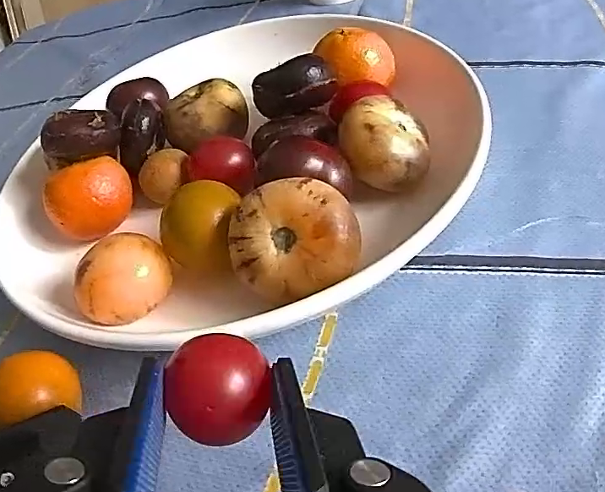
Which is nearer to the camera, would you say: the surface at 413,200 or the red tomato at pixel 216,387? the red tomato at pixel 216,387
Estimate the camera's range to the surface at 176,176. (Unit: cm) 24.5 cm
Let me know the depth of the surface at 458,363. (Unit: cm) 17.7 cm
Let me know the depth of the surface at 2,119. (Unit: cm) 43.3 cm
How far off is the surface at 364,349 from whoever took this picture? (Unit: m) 0.189 m
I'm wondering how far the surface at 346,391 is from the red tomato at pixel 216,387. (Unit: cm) 7.6 cm
